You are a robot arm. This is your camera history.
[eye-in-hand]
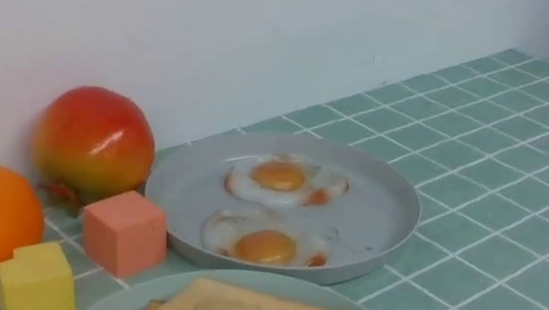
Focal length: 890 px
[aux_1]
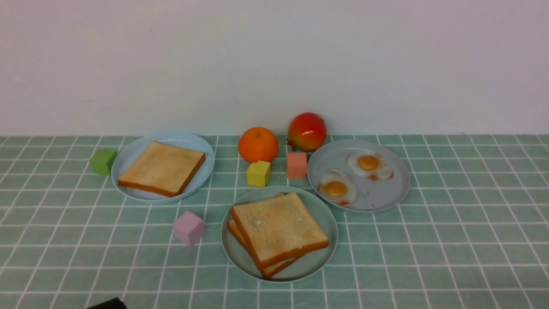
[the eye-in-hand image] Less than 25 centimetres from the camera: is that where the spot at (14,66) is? No
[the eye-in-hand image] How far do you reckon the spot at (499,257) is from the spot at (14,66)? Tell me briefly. Somewhere around 34.2 centimetres.
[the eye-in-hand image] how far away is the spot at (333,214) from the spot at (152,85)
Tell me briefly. roughly 16.7 centimetres
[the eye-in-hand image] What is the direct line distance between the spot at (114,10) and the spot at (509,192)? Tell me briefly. About 31.9 centimetres.
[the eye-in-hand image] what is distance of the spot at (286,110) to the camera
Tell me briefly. Its depth is about 77.6 centimetres.
